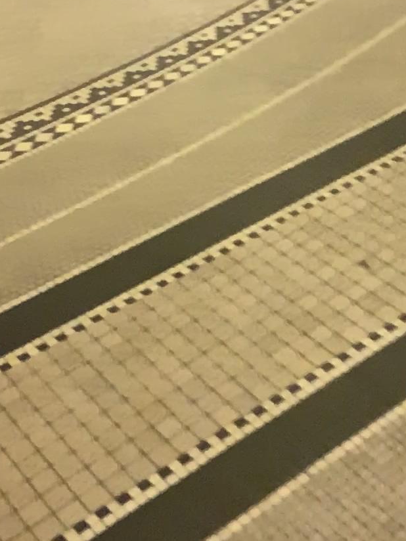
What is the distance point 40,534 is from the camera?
166cm

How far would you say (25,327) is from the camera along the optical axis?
2.06 metres

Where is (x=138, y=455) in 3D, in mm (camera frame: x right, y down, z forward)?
(-106, 308, 1771)

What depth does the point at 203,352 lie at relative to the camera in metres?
1.96

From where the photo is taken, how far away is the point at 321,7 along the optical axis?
316 cm

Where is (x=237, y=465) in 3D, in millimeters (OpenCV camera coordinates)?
(57, 318, 1731)

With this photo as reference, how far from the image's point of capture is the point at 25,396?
1.91m

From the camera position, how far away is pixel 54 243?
7.49 feet

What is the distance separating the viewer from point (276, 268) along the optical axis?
7.01 feet

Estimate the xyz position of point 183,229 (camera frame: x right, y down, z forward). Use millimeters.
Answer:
(-43, -91, 2275)

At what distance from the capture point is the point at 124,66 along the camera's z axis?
296 centimetres

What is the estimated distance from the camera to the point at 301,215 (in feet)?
7.49
